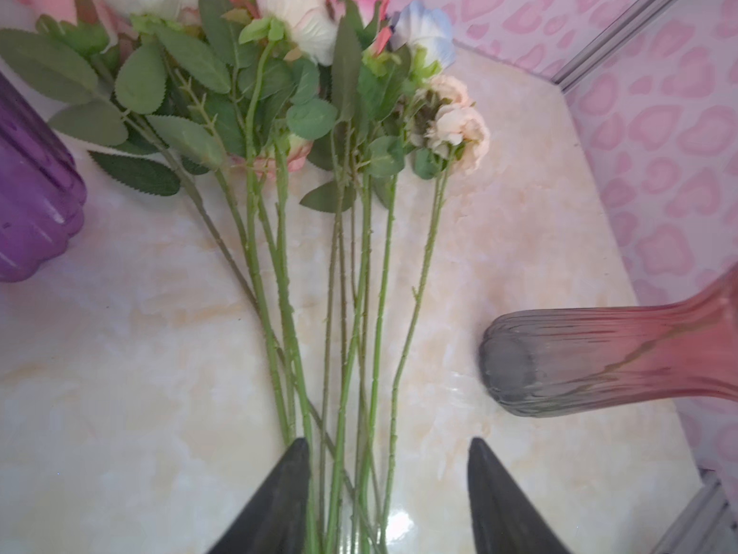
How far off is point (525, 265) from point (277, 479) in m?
0.42

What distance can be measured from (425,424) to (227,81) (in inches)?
12.22

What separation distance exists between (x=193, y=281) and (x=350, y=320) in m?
0.13

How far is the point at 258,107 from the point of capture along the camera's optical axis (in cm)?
24.6

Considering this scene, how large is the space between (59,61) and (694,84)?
0.81m

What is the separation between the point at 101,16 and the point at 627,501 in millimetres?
694

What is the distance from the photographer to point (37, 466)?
187 mm

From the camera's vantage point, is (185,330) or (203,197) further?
(203,197)

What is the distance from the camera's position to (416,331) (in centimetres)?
31.9

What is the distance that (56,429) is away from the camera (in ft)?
0.64

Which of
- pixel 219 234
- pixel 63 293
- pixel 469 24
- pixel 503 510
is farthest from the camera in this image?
pixel 469 24

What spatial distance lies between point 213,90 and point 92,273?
0.464 feet

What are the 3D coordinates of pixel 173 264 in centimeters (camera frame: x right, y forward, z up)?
(-14.2, 24.2, 0.8)

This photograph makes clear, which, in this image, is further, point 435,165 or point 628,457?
point 628,457

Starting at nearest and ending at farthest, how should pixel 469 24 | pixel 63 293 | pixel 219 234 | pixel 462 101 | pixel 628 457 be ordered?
pixel 63 293 → pixel 219 234 → pixel 462 101 → pixel 628 457 → pixel 469 24

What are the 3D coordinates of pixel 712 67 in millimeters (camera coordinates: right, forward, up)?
(548, 472, 311)

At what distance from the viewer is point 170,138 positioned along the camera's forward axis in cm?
23.2

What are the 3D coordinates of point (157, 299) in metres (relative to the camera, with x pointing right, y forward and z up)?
(-0.147, 0.232, -0.014)

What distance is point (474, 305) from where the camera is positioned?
36.2cm

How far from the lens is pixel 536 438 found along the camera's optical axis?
35.1 centimetres

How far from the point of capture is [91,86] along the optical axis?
8.73 inches

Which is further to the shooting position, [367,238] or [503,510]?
[367,238]

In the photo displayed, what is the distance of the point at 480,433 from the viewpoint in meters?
0.32
